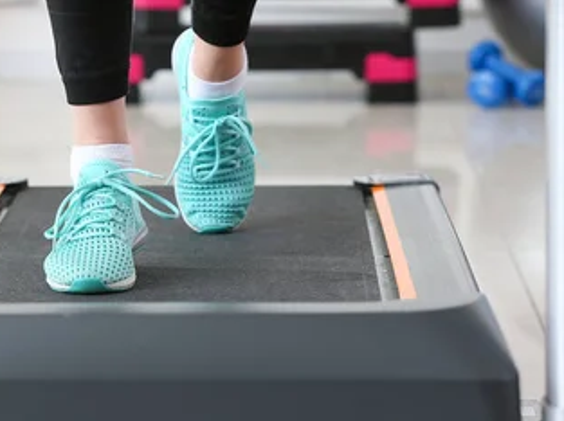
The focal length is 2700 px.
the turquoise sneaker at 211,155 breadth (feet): 0.3
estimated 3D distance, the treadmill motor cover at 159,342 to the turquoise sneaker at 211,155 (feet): 1.8
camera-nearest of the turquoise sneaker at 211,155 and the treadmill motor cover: treadmill motor cover
